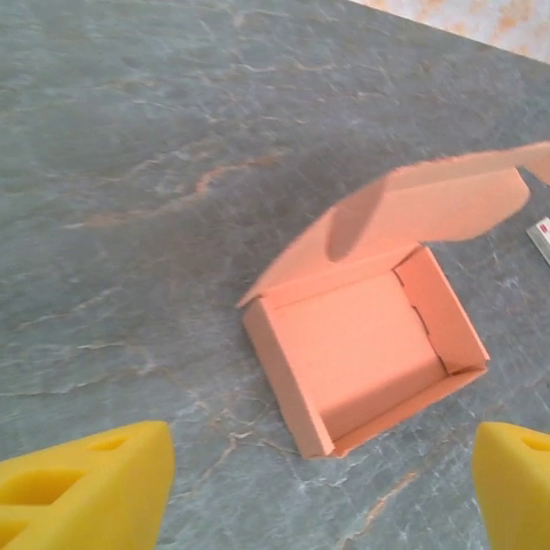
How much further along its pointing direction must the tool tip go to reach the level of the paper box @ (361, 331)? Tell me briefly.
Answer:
Approximately 22.4 cm.
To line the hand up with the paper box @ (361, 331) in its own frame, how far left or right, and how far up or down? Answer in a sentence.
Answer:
It's 3.0 cm to the right and 11.7 cm down.
